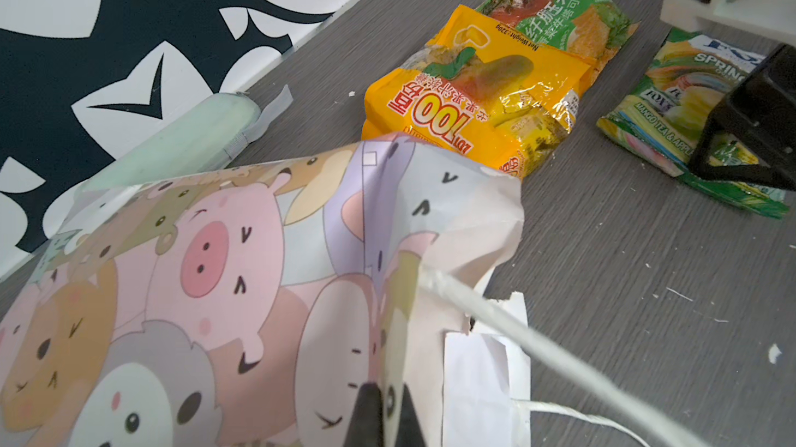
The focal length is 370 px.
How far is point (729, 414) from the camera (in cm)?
22.6
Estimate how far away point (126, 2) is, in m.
0.336
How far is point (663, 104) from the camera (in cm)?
30.8
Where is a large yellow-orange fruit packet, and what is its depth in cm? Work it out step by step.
Position in the image: (482, 95)
Opposite edges: (399, 67), (574, 123)
Size in the image = √((574 − 399)² + (123 − 67)²) = 184 px
Actual size ≈ 15.0 cm
Depth = focal length × actual size / size in the image = 370 × 15.0 / 184 = 30.2 cm
